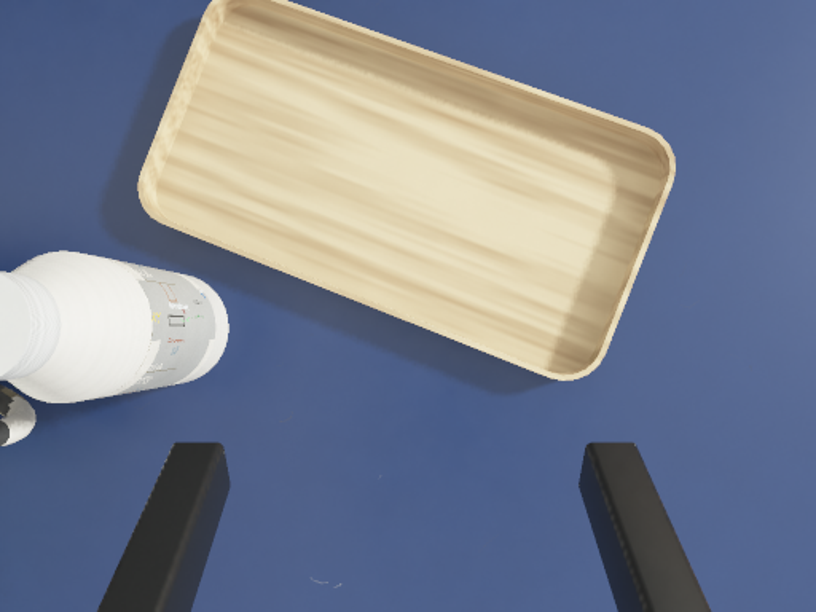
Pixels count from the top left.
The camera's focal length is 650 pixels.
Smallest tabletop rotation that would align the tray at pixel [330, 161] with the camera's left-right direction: 22°
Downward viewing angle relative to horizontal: 84°
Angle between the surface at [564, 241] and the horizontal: 0°
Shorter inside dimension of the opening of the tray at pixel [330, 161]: 10.3 cm
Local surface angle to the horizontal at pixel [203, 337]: 90°
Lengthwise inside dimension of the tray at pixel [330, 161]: 20.4 cm
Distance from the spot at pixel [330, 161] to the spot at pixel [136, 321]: 11.5 cm
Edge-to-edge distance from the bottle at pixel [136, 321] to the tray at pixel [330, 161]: 1.7 cm
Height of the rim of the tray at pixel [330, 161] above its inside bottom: 1.2 cm
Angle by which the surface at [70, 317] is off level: 64°
